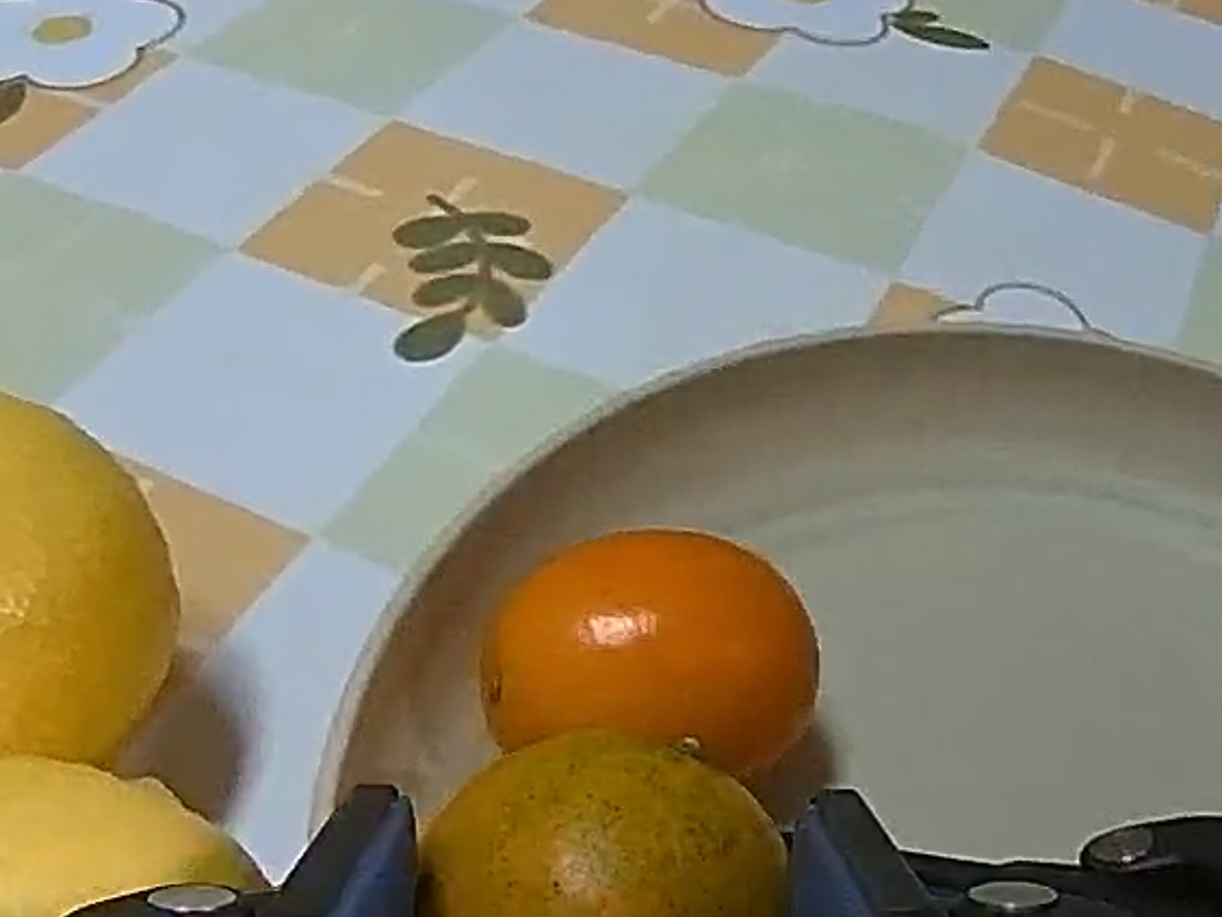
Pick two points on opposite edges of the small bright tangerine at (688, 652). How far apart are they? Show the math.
Physical size ≈ 4.1 cm
Edges: (488, 626), (819, 670)
Size in pixels = sqrt((819 - 488)^2 + (670 - 626)^2) = 334 px
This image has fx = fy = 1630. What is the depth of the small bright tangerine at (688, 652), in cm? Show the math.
Distance from the camera = focal length * physical size / size in pixels = 1630 * 4.1 / 334 = 20.0 cm
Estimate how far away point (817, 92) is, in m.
0.358
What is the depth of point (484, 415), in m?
0.270
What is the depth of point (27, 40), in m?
0.352
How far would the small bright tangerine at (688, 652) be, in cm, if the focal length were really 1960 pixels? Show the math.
Distance from the camera = focal length * physical size / size in pixels = 1960 * 4.1 / 334 = 24.1 cm
